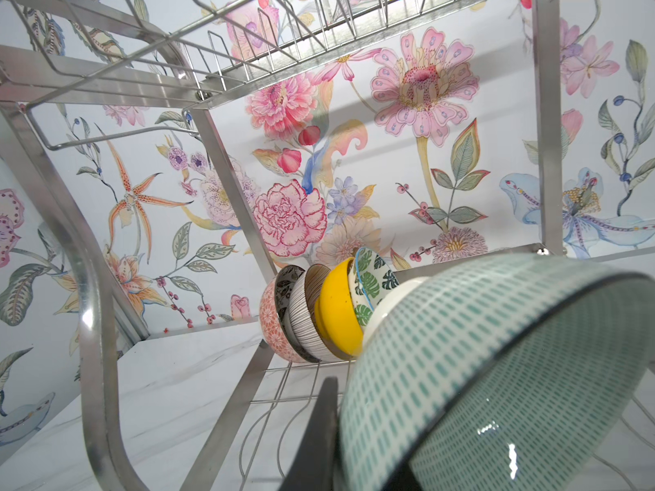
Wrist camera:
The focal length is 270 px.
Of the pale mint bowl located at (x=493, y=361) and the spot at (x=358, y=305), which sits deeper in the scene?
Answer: The more distant is the spot at (x=358, y=305).
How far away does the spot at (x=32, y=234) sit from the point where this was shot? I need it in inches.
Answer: It's about 22.3 inches away.
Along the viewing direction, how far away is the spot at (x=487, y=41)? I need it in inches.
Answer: The spot at (x=487, y=41) sits about 13.7 inches away.
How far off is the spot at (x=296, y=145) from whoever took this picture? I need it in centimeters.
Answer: Close to 45.2 centimeters.
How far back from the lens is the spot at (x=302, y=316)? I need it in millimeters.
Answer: 291 millimeters from the camera.
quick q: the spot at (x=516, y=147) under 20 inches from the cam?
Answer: Yes
